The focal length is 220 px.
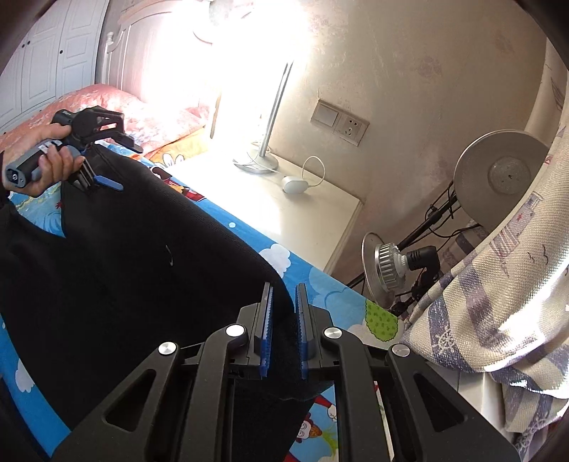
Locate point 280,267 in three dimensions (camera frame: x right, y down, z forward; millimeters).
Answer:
(-10, 53, 367)

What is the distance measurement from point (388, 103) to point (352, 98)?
0.102m

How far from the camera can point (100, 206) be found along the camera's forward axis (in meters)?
0.175

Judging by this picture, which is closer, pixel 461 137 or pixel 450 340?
pixel 450 340

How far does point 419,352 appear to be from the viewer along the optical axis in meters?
0.201

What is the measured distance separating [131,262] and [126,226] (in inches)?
1.51

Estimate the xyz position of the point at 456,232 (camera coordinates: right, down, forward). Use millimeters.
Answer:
(441, -10, 446)

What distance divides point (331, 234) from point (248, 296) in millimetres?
376

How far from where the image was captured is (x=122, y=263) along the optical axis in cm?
16.7

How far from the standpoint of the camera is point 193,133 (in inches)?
26.16

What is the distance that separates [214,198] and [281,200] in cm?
16.7

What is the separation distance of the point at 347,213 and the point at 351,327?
1.159ft

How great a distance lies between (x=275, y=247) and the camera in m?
0.394

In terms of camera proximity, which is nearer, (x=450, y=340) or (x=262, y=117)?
(x=450, y=340)

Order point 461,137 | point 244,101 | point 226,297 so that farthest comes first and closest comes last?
point 244,101 → point 461,137 → point 226,297

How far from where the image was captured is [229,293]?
16.9 centimetres

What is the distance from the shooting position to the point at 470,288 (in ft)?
0.617

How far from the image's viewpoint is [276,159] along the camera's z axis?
684 mm

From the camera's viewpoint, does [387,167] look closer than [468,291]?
No

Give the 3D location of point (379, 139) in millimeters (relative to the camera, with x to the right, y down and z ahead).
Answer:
(268, -277, 546)

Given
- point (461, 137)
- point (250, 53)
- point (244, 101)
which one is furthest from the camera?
point (244, 101)

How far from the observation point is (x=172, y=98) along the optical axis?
70.8 centimetres

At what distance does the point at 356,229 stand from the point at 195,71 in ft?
2.777
